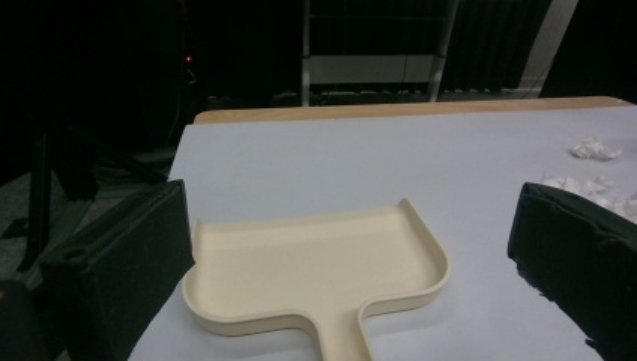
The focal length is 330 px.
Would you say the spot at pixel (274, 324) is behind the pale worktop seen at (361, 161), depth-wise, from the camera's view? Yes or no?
no
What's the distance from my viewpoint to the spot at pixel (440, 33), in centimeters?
179.4
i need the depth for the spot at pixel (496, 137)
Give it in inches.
16.8
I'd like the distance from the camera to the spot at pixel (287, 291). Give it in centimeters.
21.8
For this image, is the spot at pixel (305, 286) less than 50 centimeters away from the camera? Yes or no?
yes
